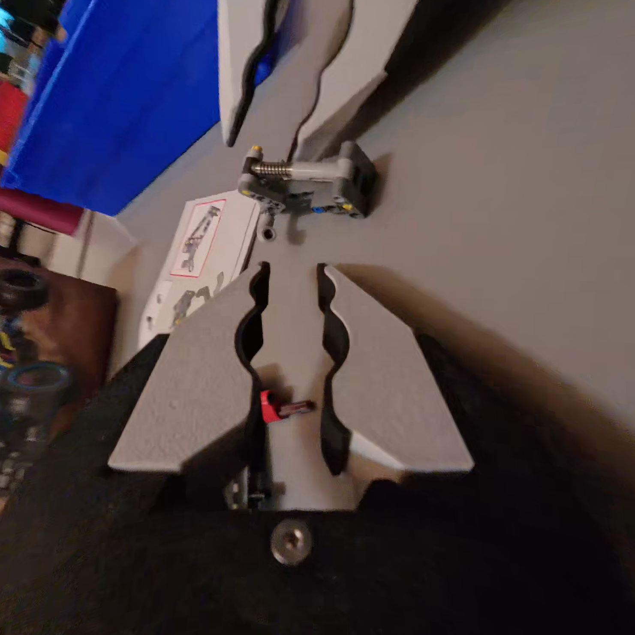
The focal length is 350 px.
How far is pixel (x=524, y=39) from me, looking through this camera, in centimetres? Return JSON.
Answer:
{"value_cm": 13.1}
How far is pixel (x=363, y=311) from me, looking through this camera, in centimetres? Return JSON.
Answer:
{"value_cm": 10.7}
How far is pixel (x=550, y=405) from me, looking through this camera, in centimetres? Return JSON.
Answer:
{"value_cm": 10.1}
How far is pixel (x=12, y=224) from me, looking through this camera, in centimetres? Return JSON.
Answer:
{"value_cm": 150.5}
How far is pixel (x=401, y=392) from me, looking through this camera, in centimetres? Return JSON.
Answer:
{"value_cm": 8.1}
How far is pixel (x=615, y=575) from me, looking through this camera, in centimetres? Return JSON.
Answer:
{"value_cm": 8.6}
